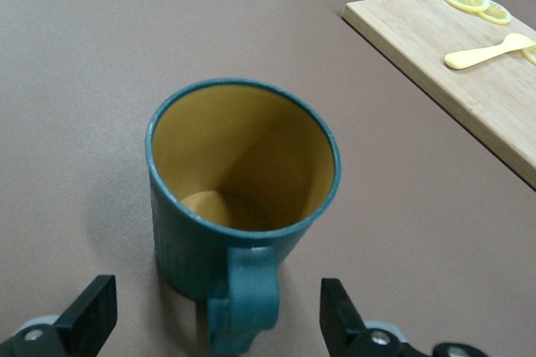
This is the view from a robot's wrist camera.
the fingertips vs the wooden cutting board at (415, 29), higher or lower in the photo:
lower
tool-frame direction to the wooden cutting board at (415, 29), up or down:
up
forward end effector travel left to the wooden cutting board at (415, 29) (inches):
10
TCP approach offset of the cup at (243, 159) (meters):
0.06
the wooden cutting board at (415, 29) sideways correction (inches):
8 to the right
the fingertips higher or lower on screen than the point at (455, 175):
lower
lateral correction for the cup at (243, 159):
right
